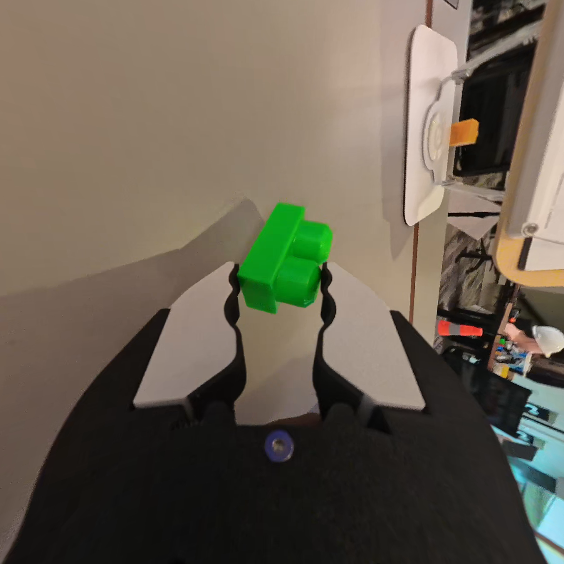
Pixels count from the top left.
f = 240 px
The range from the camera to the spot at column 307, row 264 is 12.5 cm.
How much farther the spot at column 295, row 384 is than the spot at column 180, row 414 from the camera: 18.4 cm.
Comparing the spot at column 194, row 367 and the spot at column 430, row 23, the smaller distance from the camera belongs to the spot at column 194, row 367.
